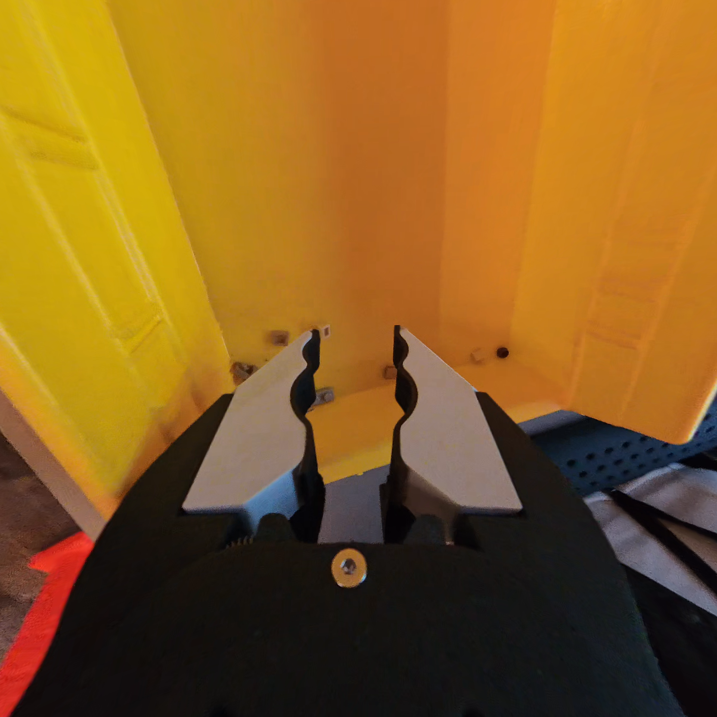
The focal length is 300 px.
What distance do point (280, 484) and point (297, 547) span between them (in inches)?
0.67

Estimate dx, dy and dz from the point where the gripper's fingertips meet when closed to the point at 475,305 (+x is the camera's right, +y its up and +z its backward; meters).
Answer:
(0.077, 0.020, -0.043)

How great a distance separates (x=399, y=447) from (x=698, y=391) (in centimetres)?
14.7

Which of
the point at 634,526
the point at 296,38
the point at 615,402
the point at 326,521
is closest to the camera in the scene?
the point at 296,38

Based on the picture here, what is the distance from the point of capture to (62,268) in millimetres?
64

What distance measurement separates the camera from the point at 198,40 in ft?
0.363

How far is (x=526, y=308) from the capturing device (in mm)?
197

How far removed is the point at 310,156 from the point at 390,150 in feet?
0.126

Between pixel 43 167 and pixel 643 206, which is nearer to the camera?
pixel 43 167

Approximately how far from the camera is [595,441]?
272 mm

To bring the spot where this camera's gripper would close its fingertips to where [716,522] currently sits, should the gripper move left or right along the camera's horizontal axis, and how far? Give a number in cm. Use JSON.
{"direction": "right", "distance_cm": 33.8}

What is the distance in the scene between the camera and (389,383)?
0.202m

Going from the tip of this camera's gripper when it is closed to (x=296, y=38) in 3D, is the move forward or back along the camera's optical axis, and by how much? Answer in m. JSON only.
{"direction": "back", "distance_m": 0.035}

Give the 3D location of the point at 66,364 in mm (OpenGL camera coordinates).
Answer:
(-60, -1, -61)

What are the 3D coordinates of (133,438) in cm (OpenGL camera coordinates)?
(-5.8, -2.1, -7.8)

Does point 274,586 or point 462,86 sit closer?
point 274,586

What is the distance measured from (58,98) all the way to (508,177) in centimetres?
18.5

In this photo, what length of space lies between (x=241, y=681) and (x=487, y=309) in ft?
0.670

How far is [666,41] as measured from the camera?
11.1 centimetres

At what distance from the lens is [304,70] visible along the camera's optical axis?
12.3 cm

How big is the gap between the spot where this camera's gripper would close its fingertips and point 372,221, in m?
0.057

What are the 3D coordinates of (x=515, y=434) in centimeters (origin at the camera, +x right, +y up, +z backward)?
(4.1, -2.0, -7.9)

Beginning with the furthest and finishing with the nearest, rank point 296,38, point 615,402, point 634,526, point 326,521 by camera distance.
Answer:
point 634,526 > point 326,521 > point 615,402 > point 296,38

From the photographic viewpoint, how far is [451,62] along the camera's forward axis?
0.445 feet

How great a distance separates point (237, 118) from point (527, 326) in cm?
19.5

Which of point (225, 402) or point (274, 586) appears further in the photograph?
point (225, 402)

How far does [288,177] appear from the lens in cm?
13.7
